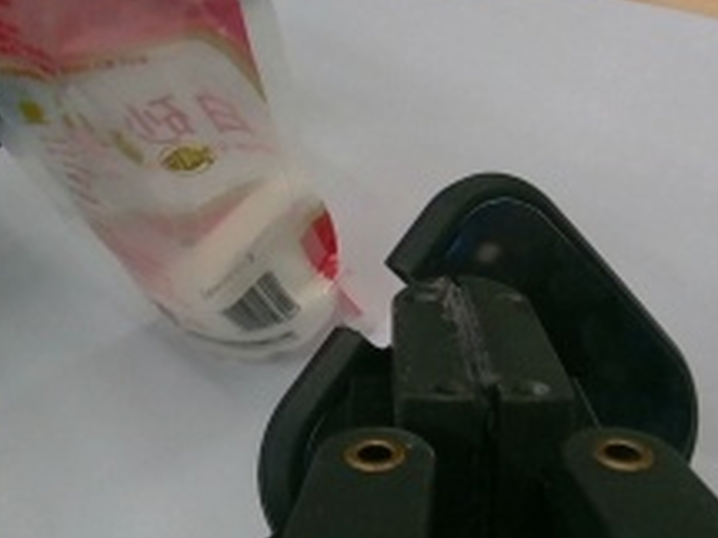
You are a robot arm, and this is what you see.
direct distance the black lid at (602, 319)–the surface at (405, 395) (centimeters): 8.9
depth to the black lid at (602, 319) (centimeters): 15.6
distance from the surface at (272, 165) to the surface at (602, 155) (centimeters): 15.8
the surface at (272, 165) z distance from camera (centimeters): 25.3
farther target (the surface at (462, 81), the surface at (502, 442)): surface at (462, 81)
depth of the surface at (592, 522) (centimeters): 6.3
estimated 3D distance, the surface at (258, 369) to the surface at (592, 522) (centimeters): 25.7
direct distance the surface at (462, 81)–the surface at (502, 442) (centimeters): 34.1
